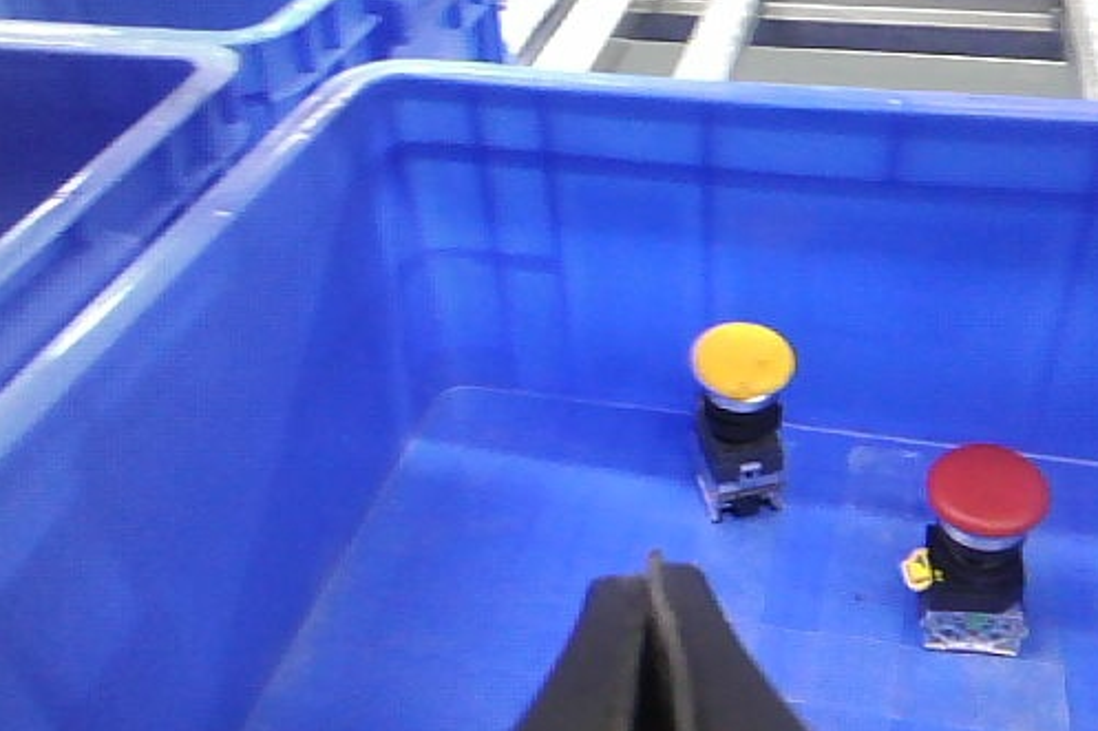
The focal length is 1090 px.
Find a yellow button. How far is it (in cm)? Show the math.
Location: (745, 361)
Edges: (692, 361), (794, 361)
Span in the image = 794 - 692 = 102 px
Physical span ≈ 3.8 cm
Distance from the camera = focal length × physical span / span in the image = 1090 × 3.8 / 102 = 40.6 cm
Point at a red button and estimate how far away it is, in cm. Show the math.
Location: (990, 491)
Edges: (928, 490), (1048, 490)
Span in the image = 1048 - 928 = 120 px
Physical span ≈ 3.8 cm
Distance from the camera = focal length × physical span / span in the image = 1090 × 3.8 / 120 = 34.5 cm
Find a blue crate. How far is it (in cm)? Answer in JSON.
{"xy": [71, 144], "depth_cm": 48.6}
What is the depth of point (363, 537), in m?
0.450
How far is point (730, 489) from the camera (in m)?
0.437
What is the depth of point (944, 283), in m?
0.424
